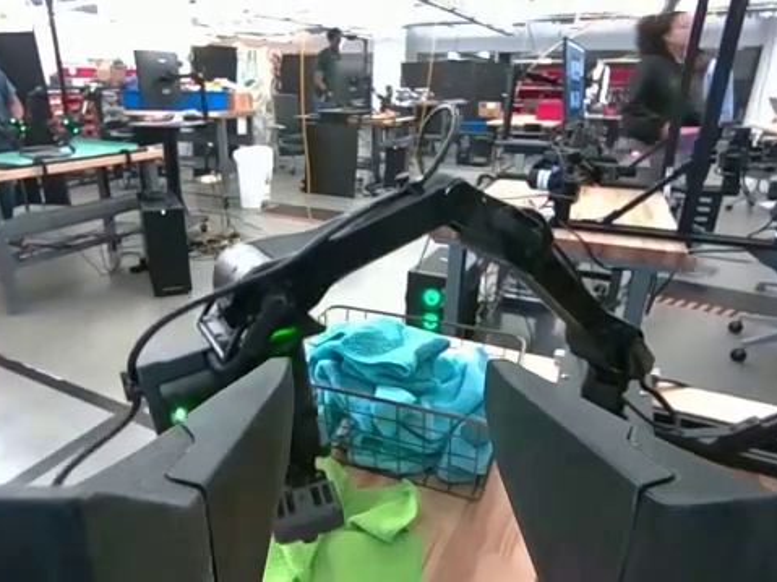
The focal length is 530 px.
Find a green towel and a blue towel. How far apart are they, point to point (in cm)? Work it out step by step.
Green towel: pixel (367, 552), depth ≈ 50.0 cm
Blue towel: pixel (382, 360), depth ≈ 58.6 cm
Offset across the image ≈ 17.4 cm
Depth offset = 58.6 − 50.0 = 8.6 cm
Total distance = √(offset across the image² + depth offset²) = √(17.4² + 8.6²) = 19.4 cm
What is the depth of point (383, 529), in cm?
50.9
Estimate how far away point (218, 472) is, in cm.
6.2
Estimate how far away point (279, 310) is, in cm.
39.8
